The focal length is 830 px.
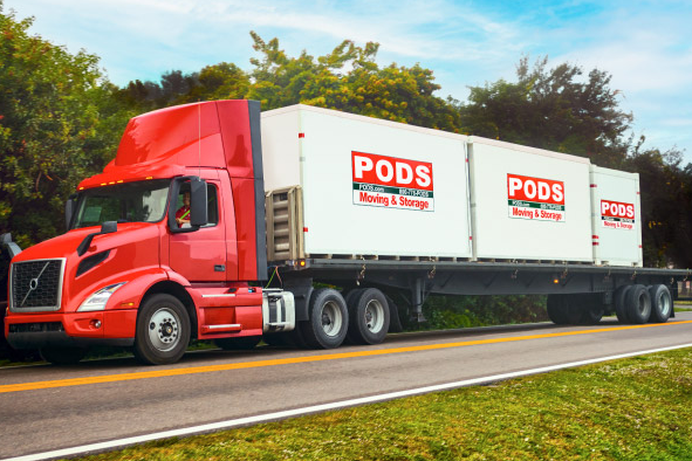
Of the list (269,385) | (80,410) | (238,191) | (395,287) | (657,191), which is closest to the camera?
(80,410)

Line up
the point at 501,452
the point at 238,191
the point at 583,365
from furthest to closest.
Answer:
the point at 238,191 → the point at 583,365 → the point at 501,452

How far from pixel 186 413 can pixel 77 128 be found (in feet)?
38.3

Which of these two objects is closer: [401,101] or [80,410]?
[80,410]

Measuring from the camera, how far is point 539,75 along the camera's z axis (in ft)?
144

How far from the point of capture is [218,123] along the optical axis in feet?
43.7

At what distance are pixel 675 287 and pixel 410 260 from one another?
12.5m

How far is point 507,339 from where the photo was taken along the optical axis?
16.0 meters

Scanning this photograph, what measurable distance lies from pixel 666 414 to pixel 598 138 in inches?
1337

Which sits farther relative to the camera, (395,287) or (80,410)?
(395,287)

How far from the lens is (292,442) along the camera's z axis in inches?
238

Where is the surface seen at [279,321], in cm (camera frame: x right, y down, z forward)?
(-110, 149, 1362)

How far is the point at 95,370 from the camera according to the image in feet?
37.2

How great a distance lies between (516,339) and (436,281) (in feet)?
7.12

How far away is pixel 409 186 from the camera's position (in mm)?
16075

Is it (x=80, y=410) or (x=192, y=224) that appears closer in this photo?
(x=80, y=410)

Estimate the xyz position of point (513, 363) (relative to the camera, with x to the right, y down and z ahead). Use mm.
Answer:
(2335, 1853, 11549)

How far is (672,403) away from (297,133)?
25.5ft

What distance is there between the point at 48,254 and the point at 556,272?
12796 mm

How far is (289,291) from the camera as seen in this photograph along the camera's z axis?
14037 millimetres

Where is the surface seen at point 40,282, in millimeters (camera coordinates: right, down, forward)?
(-4204, 716, 11436)

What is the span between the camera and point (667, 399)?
8656 millimetres

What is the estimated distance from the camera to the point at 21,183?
15849 mm
